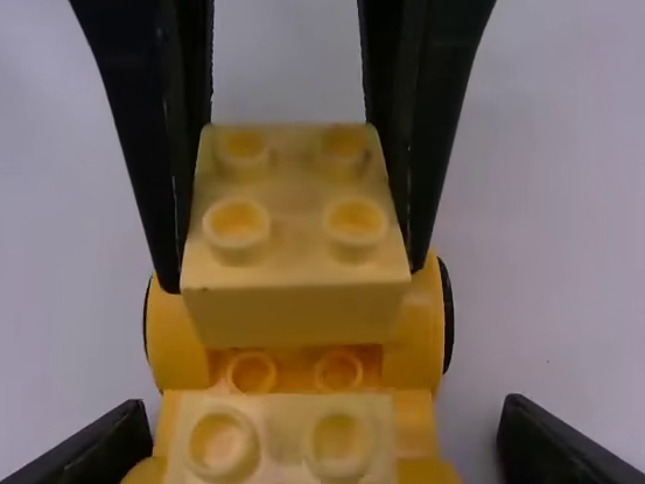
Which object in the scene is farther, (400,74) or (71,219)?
(71,219)

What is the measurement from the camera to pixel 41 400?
105 millimetres

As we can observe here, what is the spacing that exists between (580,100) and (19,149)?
193 millimetres

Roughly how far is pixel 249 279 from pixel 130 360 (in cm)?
6.4

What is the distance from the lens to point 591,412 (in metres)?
0.10

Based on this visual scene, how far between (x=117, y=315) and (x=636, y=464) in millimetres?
124

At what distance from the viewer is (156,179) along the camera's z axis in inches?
2.48

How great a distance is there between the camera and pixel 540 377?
105 millimetres

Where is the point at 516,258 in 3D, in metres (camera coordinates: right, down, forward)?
(0.052, 0.004, 0.123)

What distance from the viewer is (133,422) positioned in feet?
0.28

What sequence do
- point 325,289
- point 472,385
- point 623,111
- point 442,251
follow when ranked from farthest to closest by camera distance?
1. point 623,111
2. point 442,251
3. point 472,385
4. point 325,289

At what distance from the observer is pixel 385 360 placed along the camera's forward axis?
7.9 cm

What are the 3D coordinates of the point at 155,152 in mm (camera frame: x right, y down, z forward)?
(-22, -12, 61)

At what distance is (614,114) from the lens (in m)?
0.15

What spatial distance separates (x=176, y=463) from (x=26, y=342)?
0.250 feet

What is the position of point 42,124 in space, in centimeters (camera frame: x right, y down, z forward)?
(-9.9, -4.2, 16.1)

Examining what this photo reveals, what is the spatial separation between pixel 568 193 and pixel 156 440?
127mm

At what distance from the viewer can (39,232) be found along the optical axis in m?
0.13

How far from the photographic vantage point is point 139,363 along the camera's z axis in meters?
0.11

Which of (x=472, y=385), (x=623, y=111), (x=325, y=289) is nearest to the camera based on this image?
(x=325, y=289)

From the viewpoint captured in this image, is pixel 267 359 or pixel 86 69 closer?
pixel 267 359
